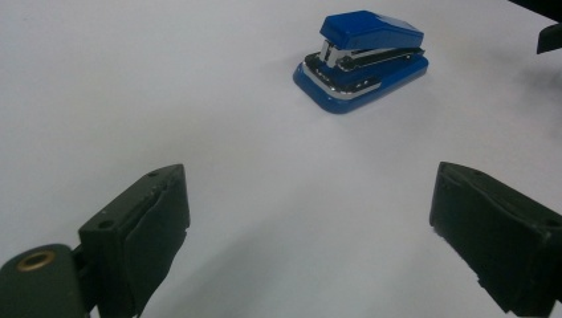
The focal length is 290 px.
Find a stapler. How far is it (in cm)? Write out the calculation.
Position in the image: (369, 60)
Endpoints: (297, 84), (412, 27)
Span in the image = √((412 - 297)² + (84 - 27)²) = 128 px
Physical span ≈ 10.8 cm
Distance = focal length × physical span / span in the image = 290 × 10.8 / 128 = 24.5 cm
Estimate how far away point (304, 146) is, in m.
0.192
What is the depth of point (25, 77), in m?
0.188
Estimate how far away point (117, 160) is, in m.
0.161
